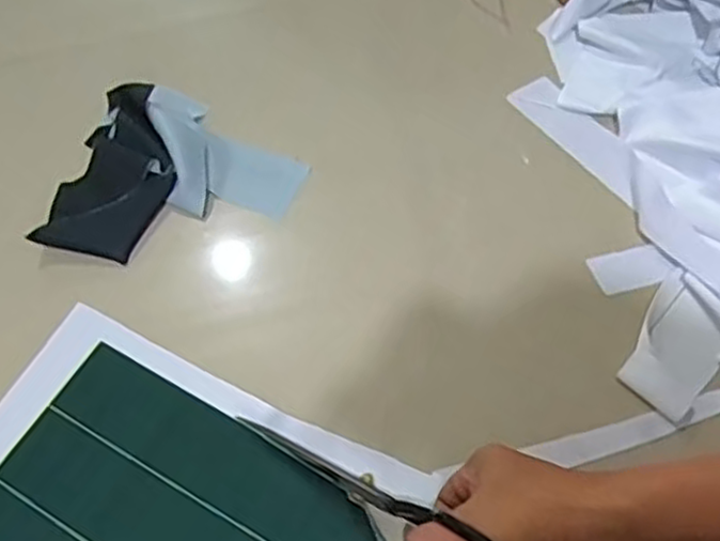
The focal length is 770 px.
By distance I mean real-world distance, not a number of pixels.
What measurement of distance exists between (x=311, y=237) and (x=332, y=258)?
2.6cm

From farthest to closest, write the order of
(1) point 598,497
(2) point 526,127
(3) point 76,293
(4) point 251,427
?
1. (2) point 526,127
2. (3) point 76,293
3. (4) point 251,427
4. (1) point 598,497

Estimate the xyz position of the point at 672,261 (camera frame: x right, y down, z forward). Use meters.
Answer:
(0.239, -0.007, 0.590)

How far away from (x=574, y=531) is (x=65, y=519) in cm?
33.9

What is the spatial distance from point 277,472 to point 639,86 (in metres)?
0.450

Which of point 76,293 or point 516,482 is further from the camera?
point 76,293

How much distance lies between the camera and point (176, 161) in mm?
646

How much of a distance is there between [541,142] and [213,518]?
406 millimetres

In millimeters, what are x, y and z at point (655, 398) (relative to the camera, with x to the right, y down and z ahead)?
(208, 90, 543)

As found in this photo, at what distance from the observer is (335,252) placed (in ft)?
2.080

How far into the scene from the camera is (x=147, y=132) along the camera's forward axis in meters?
0.648

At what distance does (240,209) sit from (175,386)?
162 mm

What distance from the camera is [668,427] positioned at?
533 millimetres

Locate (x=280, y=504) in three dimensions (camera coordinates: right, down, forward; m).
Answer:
(-0.054, 0.159, 0.525)

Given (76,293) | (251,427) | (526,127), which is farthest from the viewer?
(526,127)

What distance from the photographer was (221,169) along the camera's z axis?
25.75 inches

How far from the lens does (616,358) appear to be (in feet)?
1.887

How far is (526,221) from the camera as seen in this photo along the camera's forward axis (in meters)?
0.633

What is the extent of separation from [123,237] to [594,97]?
0.421 meters

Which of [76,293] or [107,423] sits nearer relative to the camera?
[107,423]

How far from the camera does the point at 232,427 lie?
21.79 inches

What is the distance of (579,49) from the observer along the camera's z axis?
70.6 centimetres

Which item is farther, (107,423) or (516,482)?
(107,423)
